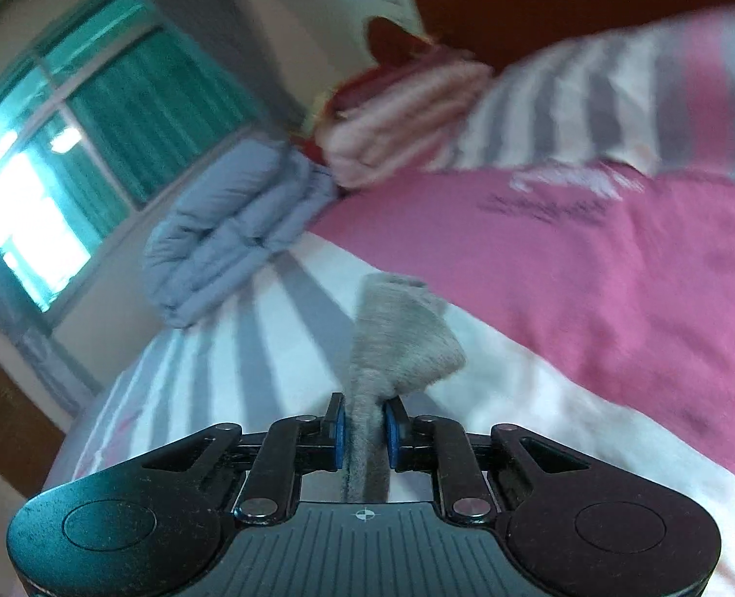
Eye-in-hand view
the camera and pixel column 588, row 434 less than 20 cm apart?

Yes

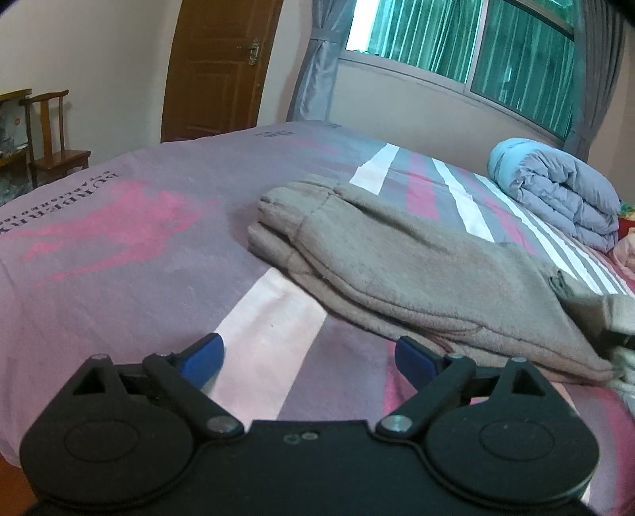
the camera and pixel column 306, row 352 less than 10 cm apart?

No

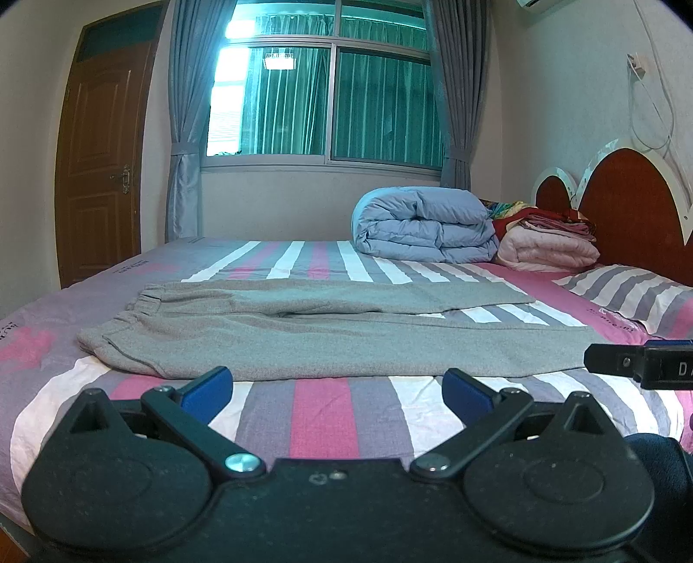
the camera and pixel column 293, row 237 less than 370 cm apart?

Yes

